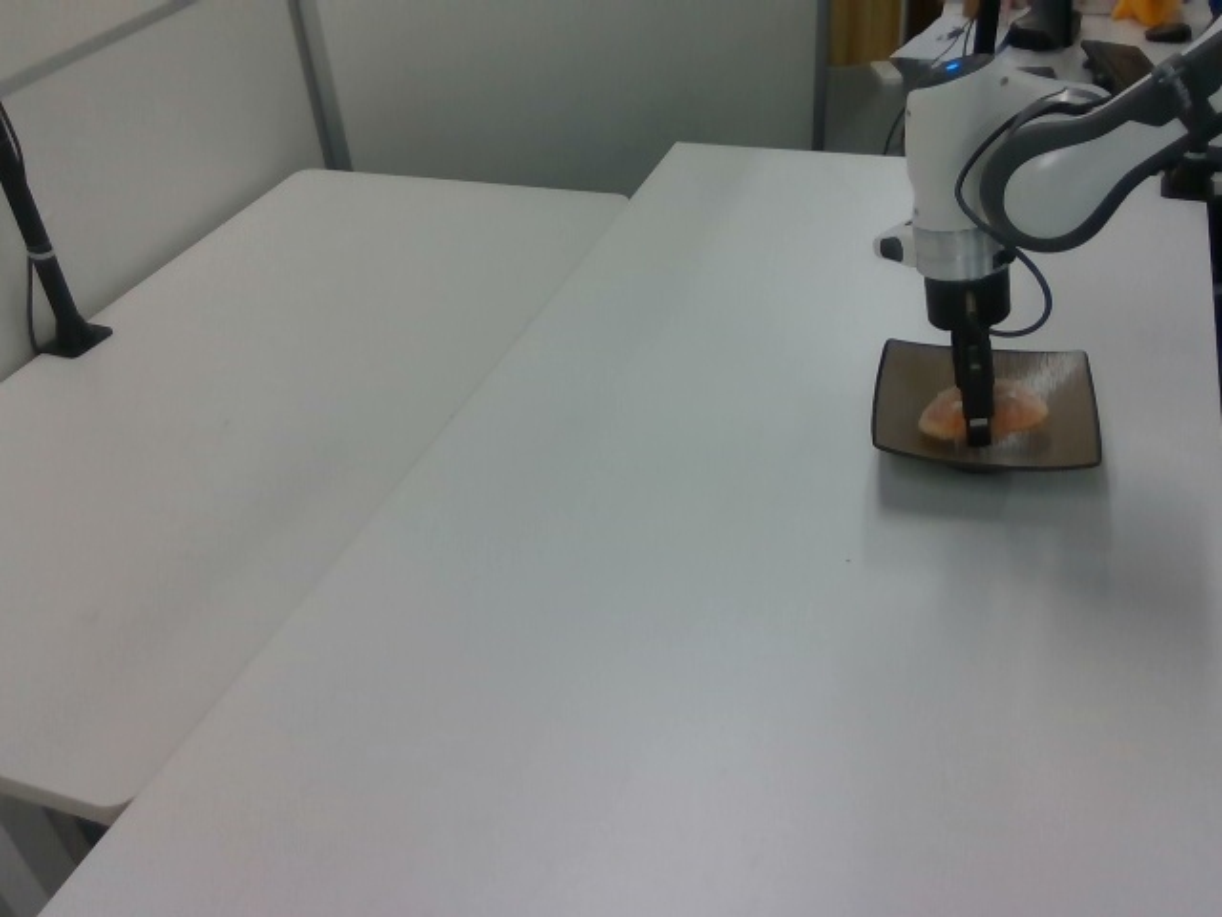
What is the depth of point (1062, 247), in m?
0.92
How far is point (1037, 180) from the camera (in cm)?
88.6
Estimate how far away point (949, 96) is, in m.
0.96
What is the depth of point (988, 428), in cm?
112.2
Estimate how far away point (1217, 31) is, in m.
0.83
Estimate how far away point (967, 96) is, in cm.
96.3
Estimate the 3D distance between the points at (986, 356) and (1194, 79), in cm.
31.5
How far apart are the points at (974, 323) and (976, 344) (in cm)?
2.2
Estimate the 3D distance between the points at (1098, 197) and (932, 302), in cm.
22.0
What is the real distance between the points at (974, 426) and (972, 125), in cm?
29.0
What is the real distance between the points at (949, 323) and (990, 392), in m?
0.07
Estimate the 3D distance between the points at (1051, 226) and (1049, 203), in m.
0.02
